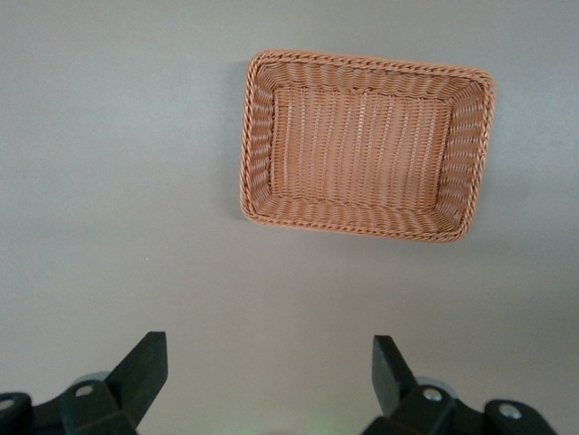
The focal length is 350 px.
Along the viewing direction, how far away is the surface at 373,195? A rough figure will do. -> About 57 centimeters
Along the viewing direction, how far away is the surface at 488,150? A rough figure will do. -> About 55 centimeters
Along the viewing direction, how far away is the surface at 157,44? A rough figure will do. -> About 53 centimeters
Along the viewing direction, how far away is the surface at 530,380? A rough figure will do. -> About 63 centimeters
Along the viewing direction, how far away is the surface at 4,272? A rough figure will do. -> About 63 centimeters
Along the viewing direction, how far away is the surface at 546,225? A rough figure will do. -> About 57 centimeters
